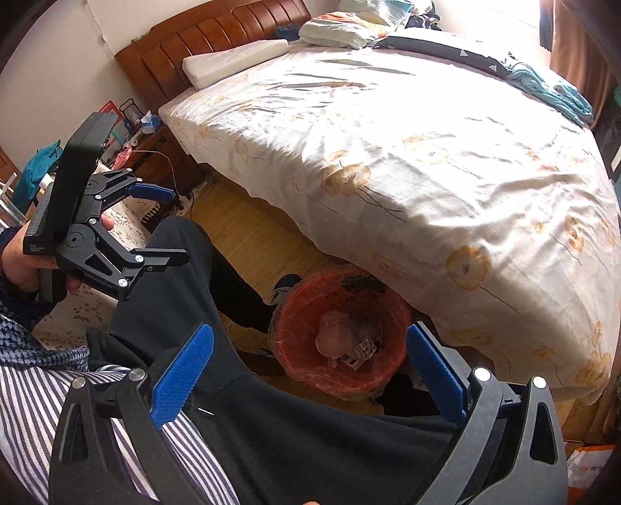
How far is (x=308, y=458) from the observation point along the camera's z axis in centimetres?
18.2

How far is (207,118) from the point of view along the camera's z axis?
681mm

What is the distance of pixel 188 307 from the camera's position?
0.33 meters

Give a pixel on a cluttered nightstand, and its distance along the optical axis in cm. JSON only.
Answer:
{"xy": [136, 144], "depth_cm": 100.9}

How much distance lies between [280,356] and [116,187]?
47.3 cm

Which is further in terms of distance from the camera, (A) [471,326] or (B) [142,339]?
(A) [471,326]

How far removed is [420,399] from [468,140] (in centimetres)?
52.3

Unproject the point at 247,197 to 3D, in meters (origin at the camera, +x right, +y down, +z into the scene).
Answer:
(-0.307, -0.314, 1.180)

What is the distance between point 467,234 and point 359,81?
1.983 ft

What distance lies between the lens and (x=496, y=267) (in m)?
0.24

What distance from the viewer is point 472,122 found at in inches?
15.15

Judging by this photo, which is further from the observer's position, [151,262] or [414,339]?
[151,262]

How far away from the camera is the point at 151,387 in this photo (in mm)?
66

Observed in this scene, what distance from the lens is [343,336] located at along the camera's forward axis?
0.68 m

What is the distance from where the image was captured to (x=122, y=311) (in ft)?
1.00

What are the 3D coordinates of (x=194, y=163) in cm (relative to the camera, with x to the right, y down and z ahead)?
(-69.3, -58.7, 127.1)

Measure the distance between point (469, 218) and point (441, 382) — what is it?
29.0 centimetres

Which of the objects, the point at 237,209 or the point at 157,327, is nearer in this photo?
the point at 157,327
